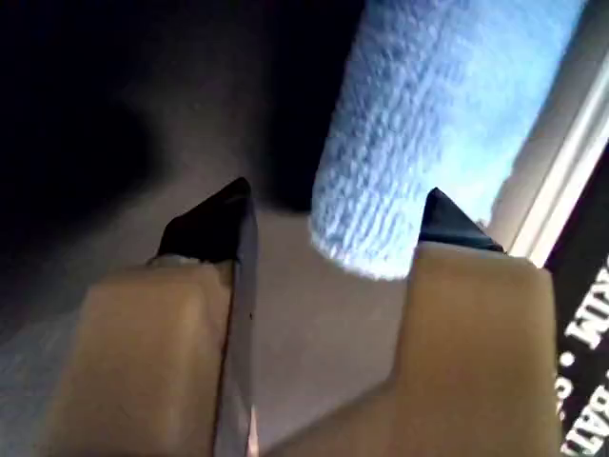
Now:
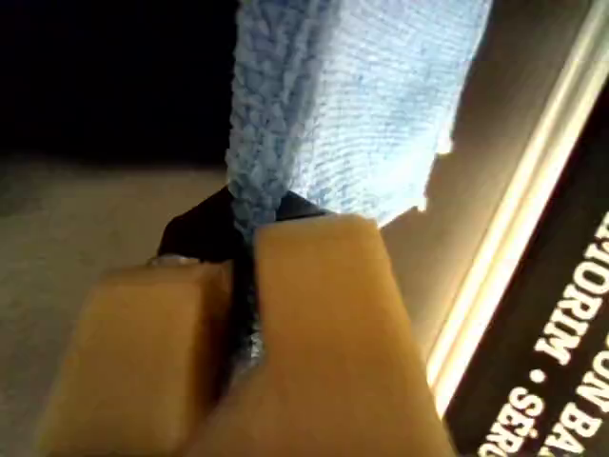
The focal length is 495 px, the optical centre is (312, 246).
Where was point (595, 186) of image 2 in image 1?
out of view
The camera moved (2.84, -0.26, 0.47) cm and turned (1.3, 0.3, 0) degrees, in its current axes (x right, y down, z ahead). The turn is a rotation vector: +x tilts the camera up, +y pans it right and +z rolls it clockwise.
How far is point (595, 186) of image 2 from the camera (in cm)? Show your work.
Same point in image 1: out of view, so can't triangulate
Depth ≈ 39.8 cm
